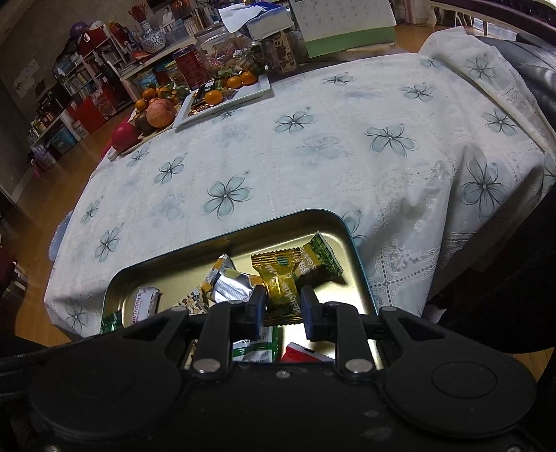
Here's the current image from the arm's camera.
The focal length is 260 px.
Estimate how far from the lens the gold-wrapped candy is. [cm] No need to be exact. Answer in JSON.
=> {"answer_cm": 15}
